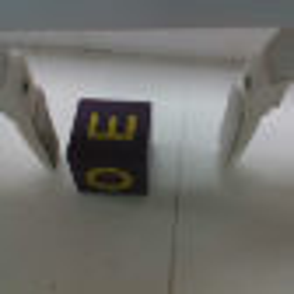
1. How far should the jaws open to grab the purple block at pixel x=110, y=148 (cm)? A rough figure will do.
3 cm.
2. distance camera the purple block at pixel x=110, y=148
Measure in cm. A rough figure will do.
15 cm.
